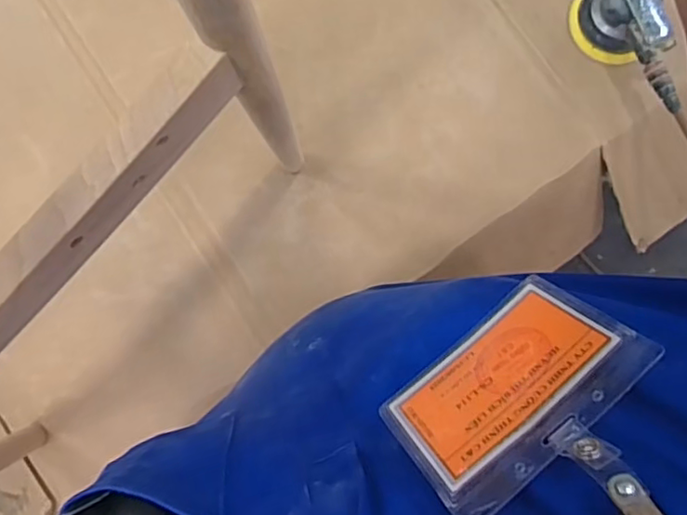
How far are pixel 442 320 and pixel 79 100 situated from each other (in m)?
0.717

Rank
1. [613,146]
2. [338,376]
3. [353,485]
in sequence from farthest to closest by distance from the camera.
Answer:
1. [613,146]
2. [338,376]
3. [353,485]

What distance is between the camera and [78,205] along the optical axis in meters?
0.387

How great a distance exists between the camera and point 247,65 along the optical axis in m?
0.400

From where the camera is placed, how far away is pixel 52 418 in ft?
2.662

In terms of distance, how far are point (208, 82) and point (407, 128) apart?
44.0 centimetres

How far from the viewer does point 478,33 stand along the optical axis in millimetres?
795

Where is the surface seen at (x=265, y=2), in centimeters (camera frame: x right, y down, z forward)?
(-10.3, -34.0, 82.0)

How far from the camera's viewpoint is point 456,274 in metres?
0.810

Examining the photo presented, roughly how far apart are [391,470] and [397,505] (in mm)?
18

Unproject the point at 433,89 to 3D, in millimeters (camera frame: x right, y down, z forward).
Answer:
(118, -220, 791)

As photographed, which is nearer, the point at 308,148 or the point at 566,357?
the point at 566,357

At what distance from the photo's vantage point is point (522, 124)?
2.569 feet

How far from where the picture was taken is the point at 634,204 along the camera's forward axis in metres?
0.819

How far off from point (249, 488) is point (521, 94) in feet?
2.154

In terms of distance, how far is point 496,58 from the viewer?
31.20 inches

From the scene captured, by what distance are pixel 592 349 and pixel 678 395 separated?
0.038 m

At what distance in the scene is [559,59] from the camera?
784mm

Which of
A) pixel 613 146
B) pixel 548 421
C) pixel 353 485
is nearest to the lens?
pixel 548 421

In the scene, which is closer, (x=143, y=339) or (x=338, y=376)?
(x=338, y=376)

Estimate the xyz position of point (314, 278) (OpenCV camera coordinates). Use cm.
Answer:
(-3.6, 2.6, 79.0)

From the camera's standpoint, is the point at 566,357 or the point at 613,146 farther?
the point at 613,146

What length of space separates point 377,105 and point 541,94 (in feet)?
0.706
